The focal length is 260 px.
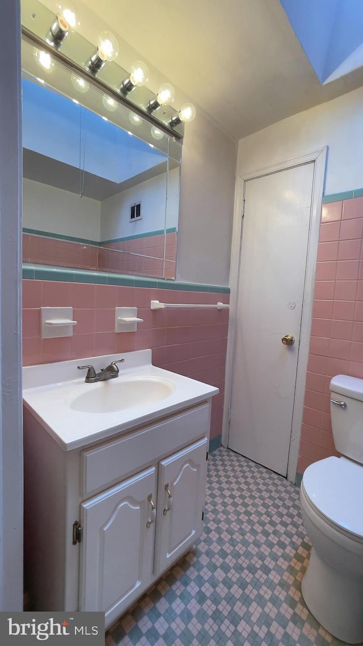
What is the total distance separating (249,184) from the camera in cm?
180

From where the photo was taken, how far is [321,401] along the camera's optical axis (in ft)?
5.04

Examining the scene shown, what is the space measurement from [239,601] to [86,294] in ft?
4.40

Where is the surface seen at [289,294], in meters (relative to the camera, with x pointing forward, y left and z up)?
(1.65, -0.68, 0.18)

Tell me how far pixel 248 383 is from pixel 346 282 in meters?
0.89

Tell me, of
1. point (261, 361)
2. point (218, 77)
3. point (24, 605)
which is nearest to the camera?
point (24, 605)

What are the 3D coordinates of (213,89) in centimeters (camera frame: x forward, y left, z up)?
(138, -17, 122)

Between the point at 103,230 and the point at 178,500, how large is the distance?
3.86 feet

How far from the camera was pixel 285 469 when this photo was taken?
5.63ft

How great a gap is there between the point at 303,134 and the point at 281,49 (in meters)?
0.49

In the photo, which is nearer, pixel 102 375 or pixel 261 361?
pixel 102 375

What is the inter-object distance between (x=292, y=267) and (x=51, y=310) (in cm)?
137

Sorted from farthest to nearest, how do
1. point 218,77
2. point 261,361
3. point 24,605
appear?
point 261,361 → point 218,77 → point 24,605

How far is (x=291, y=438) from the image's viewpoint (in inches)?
65.8

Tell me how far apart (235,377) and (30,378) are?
1384 millimetres

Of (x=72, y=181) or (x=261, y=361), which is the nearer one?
(x=72, y=181)

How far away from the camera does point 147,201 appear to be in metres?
1.39

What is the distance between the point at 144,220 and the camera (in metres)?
1.38

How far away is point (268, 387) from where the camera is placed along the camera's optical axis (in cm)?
177

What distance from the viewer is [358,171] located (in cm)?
138

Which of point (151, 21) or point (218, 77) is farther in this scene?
point (218, 77)

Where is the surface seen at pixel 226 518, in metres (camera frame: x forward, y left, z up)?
(1.38, -0.24, -1.03)

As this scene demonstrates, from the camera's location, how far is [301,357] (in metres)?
1.61
